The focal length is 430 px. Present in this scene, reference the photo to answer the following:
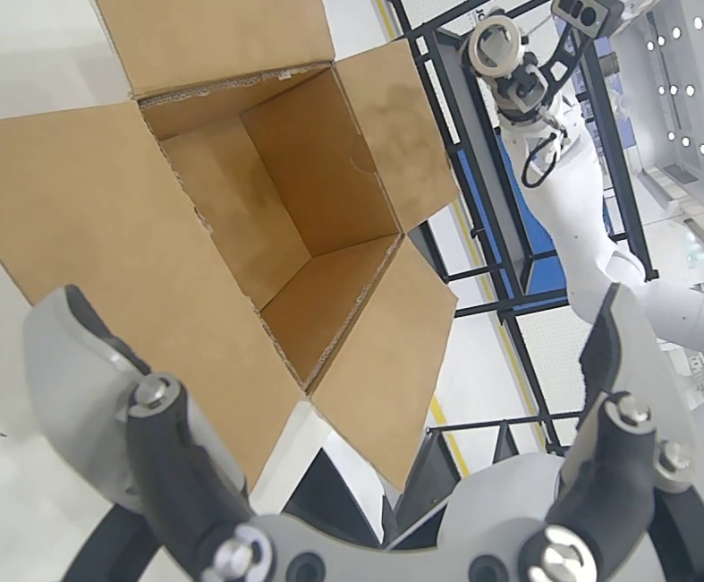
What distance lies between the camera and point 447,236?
317.8 centimetres

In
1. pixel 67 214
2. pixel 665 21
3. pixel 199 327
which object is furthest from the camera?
pixel 665 21

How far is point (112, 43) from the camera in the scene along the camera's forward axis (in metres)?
0.243

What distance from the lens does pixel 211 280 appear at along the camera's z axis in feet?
0.898

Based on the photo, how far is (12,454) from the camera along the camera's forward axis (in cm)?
31.0

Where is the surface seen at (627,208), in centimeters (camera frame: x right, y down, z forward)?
(70.8, -21.2, 101.7)

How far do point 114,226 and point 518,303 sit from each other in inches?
47.76

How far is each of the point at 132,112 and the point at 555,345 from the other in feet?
11.788

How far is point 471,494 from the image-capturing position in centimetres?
65.5

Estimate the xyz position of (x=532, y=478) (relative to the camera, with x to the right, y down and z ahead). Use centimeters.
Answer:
(25.9, 27.1, 59.8)

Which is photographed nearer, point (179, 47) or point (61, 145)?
point (61, 145)

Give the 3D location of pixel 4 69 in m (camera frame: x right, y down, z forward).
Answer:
(-0.280, -0.177, 0.348)

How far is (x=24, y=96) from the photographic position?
35.8 centimetres

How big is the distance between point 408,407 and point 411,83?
1.351 feet

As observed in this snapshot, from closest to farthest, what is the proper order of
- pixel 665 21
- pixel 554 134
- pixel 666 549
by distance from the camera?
pixel 666 549, pixel 554 134, pixel 665 21

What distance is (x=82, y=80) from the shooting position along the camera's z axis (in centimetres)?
40.2

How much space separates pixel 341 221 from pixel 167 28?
0.345m

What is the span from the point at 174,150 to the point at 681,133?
6.848m

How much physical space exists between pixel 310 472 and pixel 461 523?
1.178ft

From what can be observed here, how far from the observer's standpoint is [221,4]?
31.5 cm

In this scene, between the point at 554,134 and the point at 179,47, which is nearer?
the point at 179,47

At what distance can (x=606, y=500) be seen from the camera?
0.214 ft

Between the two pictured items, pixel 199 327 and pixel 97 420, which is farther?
pixel 199 327
